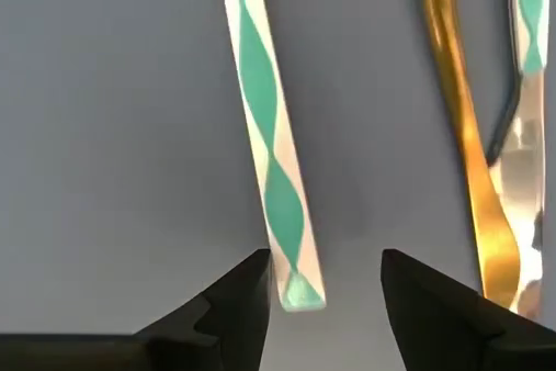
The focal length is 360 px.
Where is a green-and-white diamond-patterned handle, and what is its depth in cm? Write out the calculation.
Location: (291, 234)
Edges: (254, 158), (295, 150)
Size in the image = √((295 − 254)² + (158 − 150)²) = 42 px
Actual size ≈ 1.2 cm
Distance = focal length × actual size ÷ size in the image = 360 × 1.2 ÷ 42 = 10.3 cm
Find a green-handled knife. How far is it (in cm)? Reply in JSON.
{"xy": [517, 149], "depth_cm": 11.4}
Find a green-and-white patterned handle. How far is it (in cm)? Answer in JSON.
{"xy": [526, 48], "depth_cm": 10.0}
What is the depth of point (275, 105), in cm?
9.8
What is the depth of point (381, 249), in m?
0.128
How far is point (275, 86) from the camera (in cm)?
9.6
